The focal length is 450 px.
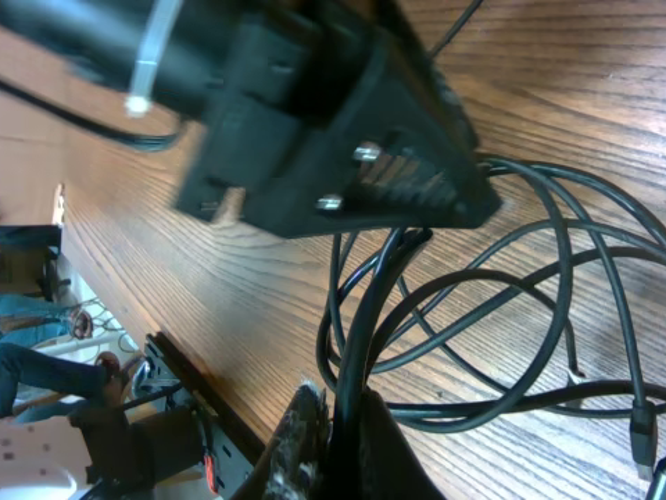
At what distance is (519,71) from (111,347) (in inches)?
111.97

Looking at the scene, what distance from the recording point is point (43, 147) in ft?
2.569

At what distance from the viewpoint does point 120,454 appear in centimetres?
39.7

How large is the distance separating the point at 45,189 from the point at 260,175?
33.21 inches

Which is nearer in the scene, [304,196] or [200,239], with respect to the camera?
[304,196]

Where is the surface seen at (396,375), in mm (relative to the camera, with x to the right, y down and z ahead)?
(46, 92, 327)

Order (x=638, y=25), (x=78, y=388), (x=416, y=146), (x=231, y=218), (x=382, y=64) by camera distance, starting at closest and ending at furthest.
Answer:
(x=382, y=64), (x=416, y=146), (x=638, y=25), (x=231, y=218), (x=78, y=388)

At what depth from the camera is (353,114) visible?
0.117 metres

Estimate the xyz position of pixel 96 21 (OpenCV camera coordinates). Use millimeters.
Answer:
(-60, -58, 116)

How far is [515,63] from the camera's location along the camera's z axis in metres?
0.251

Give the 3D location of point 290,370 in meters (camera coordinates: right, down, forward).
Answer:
(-0.038, 0.109, 0.411)

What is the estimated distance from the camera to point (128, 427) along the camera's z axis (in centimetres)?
42.7

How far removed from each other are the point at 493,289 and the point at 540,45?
0.141 meters

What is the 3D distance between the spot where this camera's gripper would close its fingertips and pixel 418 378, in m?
0.233

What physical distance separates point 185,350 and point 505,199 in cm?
42.7

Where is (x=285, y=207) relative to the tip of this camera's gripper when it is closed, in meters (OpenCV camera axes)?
(-0.018, -0.047, 0.041)

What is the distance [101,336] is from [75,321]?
39.9 centimetres

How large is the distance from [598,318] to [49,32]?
0.259m

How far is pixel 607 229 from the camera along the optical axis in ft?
0.664

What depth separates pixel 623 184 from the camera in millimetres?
218

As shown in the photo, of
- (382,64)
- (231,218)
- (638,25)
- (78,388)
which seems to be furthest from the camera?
(78,388)

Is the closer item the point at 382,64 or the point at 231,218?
the point at 382,64

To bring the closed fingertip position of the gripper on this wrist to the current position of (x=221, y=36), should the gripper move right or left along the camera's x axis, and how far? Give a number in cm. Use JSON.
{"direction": "left", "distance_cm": 3.3}

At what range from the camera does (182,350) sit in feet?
1.805

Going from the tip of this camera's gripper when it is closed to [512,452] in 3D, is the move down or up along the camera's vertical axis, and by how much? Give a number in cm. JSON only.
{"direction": "down", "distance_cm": 8.9}

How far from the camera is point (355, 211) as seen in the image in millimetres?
146

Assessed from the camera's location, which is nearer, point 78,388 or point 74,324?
point 78,388
